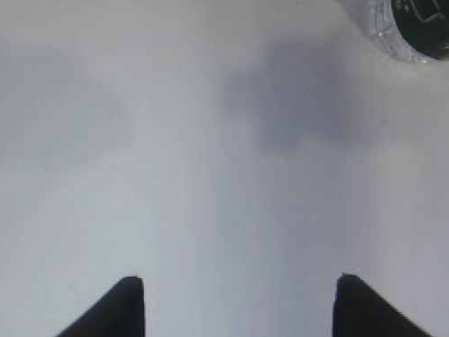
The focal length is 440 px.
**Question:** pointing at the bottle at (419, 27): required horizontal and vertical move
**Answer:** You point straight at the bottle at (419, 27) after moving 3.6 inches to the right and 2.8 inches up.

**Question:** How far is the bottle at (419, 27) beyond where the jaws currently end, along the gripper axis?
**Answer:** In the gripper's forward direction, the gap from the tips to the bottle at (419, 27) measures 5.4 inches.

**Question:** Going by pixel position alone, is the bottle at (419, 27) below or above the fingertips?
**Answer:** In the photo, the bottle at (419, 27) is above the fingertips.

